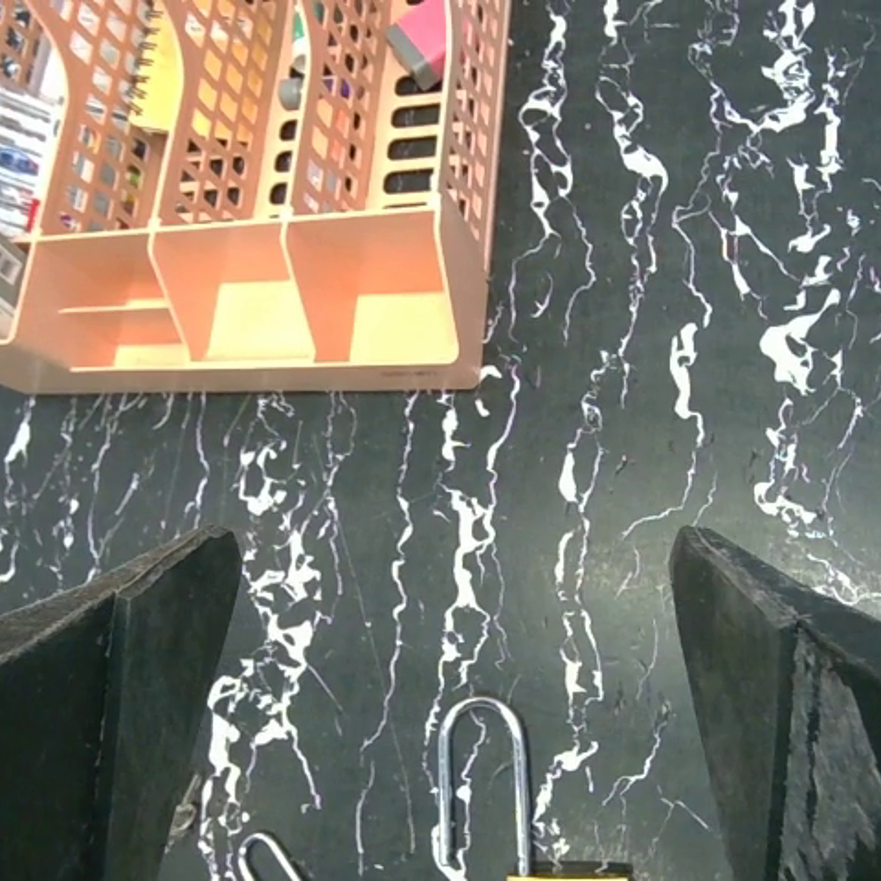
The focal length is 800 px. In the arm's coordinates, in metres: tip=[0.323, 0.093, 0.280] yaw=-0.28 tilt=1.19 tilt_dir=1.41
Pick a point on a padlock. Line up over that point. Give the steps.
Padlock: pixel (465, 705)
Where the gripper would land: (624, 635)
Error right in the image ≈ -0.081 m
Error up in the image ≈ -0.033 m
Image right, in the arm's axes = (cos(yaw), sin(yaw)) = (cos(-0.28), sin(-0.28)) = (0.961, -0.276)
Image up, in the arm's axes = (-sin(yaw), cos(yaw)) = (0.276, 0.961)
Move = error right * image right + error up * image up = -0.081 * (0.961, -0.276) + (-0.033) * (0.276, 0.961) = (-0.087, -0.009) m
Goal = tip + move = (0.323, 0.093) + (-0.087, -0.009) = (0.236, 0.084) m
Distance to move = sqrt((-0.087)^2 + (-0.009)^2) = 0.087 m
Lined up to begin with (within 0.02 m)? 0.087 >= 0.02, so no
